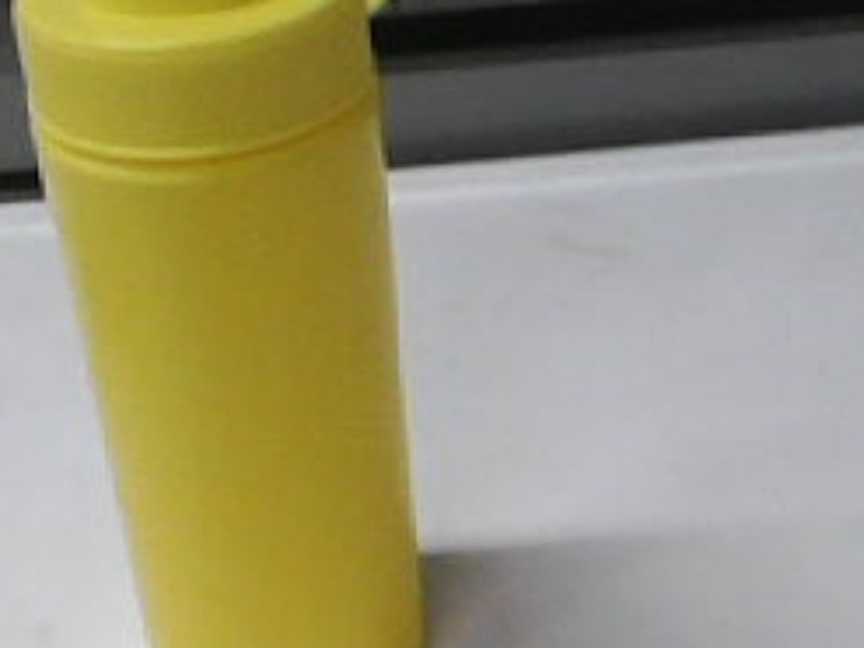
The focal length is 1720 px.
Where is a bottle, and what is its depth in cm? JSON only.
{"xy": [197, 54], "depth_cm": 28.5}
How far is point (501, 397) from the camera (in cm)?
48.9
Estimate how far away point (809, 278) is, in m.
0.519
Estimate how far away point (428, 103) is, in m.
0.594
